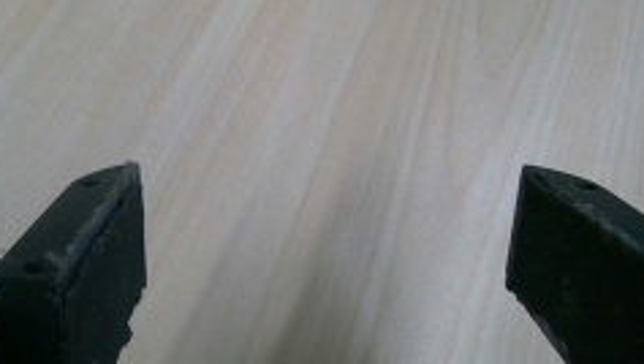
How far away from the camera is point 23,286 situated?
6.3 cm

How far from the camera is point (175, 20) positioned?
158mm

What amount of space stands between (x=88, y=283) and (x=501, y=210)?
114mm

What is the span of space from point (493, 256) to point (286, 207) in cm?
5.4

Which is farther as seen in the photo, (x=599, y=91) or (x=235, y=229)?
(x=599, y=91)

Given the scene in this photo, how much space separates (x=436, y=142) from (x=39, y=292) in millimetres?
117

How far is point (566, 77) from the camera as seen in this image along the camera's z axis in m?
0.177

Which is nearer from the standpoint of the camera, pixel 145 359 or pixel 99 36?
pixel 145 359

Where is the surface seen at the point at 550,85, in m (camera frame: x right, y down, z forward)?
(0.066, -0.028, 0.175)

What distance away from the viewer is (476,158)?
161mm

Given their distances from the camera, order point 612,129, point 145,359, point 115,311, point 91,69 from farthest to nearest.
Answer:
1. point 612,129
2. point 91,69
3. point 145,359
4. point 115,311

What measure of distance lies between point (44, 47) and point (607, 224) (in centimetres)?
13.6

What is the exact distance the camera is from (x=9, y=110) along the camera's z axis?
0.460ft

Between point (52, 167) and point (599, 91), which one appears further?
point (599, 91)

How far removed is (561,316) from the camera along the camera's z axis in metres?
0.079

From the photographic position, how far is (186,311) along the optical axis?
133 mm

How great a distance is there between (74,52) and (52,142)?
0.085ft

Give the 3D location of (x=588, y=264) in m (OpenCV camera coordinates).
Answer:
(0.032, 0.010, 0.073)

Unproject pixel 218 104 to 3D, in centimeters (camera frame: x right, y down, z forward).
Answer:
(-2.7, -2.0, 15.2)

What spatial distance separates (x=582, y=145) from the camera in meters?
0.170

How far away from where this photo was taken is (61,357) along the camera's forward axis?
0.065 meters

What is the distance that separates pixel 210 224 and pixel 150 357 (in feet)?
0.108

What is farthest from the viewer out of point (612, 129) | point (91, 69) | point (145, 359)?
point (612, 129)
